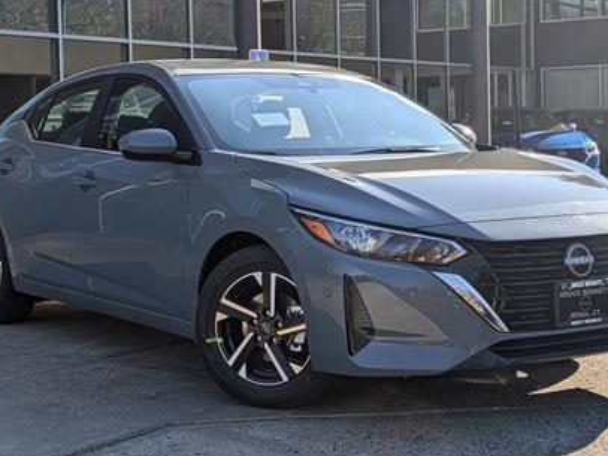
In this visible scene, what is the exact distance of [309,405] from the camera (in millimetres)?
4809

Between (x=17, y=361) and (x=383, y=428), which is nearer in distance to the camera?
(x=383, y=428)

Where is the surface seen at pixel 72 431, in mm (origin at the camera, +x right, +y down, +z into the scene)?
(-996, 873, 4509)

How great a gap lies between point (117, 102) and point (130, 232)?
0.92 metres

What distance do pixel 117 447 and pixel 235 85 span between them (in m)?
2.24

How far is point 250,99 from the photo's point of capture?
561 cm

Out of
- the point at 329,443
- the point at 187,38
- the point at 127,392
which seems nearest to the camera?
the point at 329,443

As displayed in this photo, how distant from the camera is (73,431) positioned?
14.8 feet

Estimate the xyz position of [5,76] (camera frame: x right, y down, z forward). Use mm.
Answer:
(-4585, -2314, 15867)

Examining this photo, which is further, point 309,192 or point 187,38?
point 187,38

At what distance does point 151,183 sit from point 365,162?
1154mm

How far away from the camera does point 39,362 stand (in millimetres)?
5797

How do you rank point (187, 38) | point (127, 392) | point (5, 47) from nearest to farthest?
point (127, 392)
point (5, 47)
point (187, 38)

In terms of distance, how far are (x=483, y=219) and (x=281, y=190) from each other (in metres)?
0.90

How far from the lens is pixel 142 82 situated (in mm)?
5877

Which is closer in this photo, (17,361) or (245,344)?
(245,344)

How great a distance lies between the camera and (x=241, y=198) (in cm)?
483

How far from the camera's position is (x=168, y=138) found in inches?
204

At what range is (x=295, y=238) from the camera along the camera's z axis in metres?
4.52

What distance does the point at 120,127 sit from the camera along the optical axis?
19.5 ft

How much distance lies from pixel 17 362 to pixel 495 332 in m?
2.82

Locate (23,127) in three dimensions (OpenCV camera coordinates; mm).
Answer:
(-1843, -656, 6799)

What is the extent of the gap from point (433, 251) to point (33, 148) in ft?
10.5
